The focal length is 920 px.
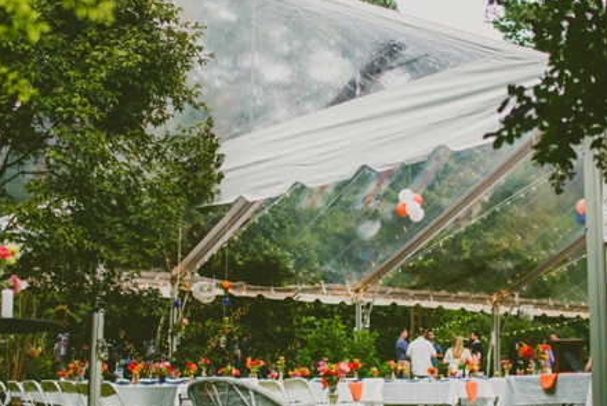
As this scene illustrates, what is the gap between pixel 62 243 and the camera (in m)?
7.78

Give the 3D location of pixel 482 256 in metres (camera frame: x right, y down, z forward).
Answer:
(2.66, 0.79, 13.60)

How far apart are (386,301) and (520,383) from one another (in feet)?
24.7

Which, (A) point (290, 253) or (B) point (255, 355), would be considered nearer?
(A) point (290, 253)

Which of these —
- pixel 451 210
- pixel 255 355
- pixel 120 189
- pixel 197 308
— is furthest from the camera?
pixel 255 355

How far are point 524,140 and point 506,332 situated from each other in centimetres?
1672

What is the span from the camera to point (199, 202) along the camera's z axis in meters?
9.61

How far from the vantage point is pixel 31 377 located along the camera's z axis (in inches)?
666

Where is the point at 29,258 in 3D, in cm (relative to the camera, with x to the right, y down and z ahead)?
(-236, 48, 799)

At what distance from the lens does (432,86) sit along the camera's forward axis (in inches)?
290

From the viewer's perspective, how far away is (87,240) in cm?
804

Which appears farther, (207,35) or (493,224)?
(493,224)

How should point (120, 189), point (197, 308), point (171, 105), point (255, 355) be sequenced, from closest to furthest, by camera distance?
point (120, 189) < point (171, 105) < point (197, 308) < point (255, 355)

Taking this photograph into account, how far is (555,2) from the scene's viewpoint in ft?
9.13

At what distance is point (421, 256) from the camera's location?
1355cm

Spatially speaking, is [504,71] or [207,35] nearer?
[504,71]

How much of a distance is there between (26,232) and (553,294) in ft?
33.0

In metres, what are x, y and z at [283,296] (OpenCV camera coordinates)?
(-0.30, 1.41, 13.91)

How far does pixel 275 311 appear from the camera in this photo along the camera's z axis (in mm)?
18841

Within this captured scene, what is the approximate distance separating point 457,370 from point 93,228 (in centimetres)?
581

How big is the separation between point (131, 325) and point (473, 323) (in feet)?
38.7

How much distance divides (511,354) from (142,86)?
51.4 feet

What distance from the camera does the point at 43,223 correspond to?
7.70 m
